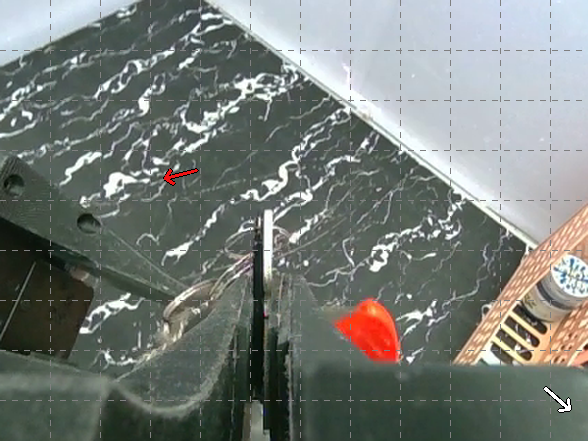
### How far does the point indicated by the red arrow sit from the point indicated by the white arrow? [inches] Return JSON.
{"result_in": 27.5}

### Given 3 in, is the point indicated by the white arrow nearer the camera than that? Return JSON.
{"result": true}

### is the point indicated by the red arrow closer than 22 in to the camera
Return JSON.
{"result": false}

